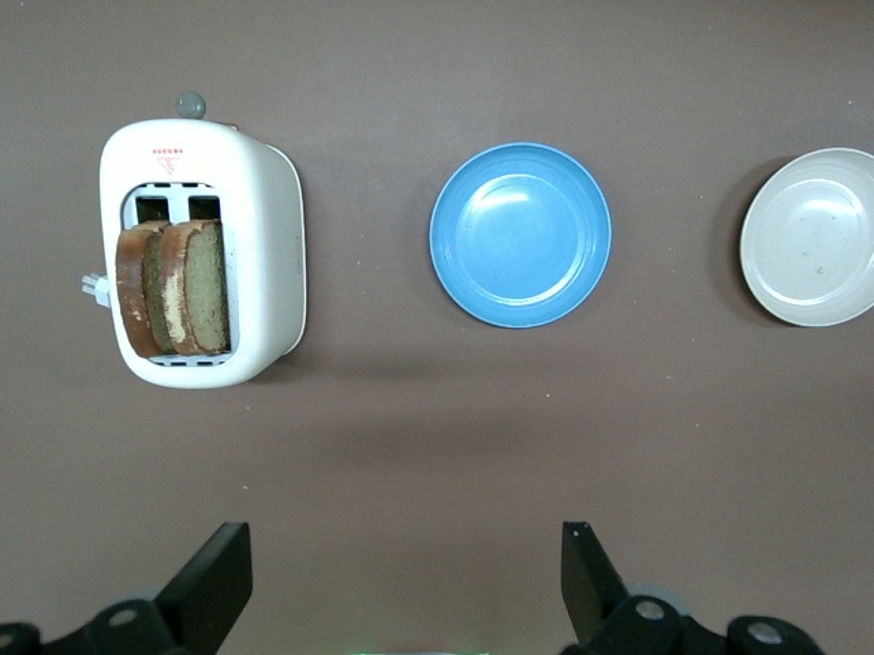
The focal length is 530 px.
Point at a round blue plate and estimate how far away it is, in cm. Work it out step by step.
Pixel: (520, 219)
Opposite edges: (520, 143), (520, 326)
Size in pixels = 326 - 143 = 183 px
Real size ~ 19.7 cm
Distance from the camera = focal length * real size / size in pixels = 530 * 19.7 / 183 = 57.1 cm
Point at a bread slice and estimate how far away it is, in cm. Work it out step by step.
Pixel: (193, 251)
Opposite edges: (188, 221), (198, 354)
Size in pixels = sqrt((198 - 188)**2 + (354 - 221)**2) = 133 px
Real size ~ 10.0 cm
Distance from the camera = focal length * real size / size in pixels = 530 * 10.0 / 133 = 39.8 cm
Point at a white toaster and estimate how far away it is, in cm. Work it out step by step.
Pixel: (171, 169)
Opposite edges: (194, 120), (194, 388)
Size in pixels = 388 - 120 = 268 px
Real size ~ 21.8 cm
Distance from the camera = focal length * real size / size in pixels = 530 * 21.8 / 268 = 43.1 cm
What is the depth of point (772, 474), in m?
0.665
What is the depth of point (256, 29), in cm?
54.6
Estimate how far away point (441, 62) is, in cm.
56.0
